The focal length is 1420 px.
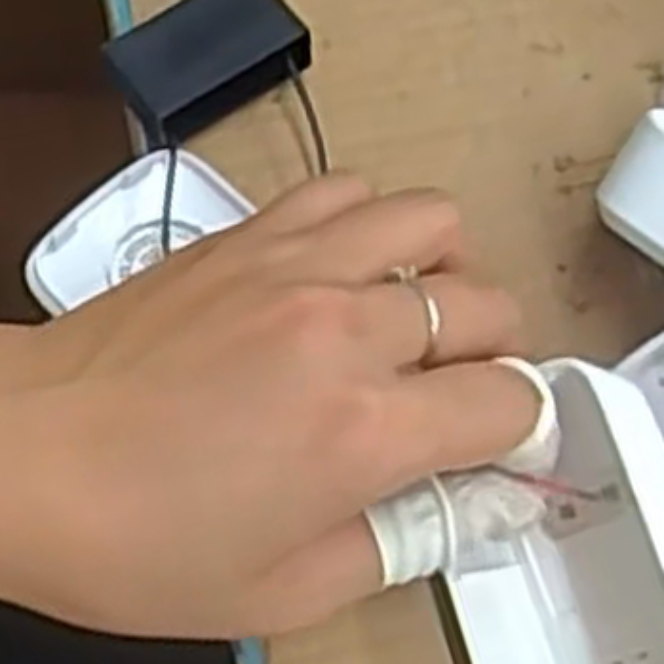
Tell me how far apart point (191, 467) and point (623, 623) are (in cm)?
11.4

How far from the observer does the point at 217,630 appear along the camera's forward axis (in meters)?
0.298

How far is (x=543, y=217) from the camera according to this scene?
1.253 ft

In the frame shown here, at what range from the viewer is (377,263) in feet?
0.999

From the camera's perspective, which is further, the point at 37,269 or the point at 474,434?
the point at 37,269

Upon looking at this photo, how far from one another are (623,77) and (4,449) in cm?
20.9

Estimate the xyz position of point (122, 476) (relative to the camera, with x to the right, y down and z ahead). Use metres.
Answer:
(-0.041, 0.028, 0.278)

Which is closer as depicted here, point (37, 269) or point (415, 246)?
point (415, 246)

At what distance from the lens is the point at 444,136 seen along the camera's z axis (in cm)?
38.6

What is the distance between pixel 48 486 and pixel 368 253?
0.082m

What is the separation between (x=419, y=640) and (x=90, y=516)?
0.325 ft

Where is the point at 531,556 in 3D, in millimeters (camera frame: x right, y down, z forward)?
(46, 52, 345)

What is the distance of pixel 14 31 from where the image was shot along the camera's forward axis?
1.131 metres

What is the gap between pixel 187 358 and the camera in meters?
0.284

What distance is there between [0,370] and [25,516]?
0.031 metres

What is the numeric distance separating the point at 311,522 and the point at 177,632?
40mm

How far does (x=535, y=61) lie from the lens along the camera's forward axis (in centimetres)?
39.6

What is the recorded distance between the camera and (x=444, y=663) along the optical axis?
13.42 inches

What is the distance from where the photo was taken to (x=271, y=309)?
0.286 metres

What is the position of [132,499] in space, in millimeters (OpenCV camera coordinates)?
(-39, 32, 278)
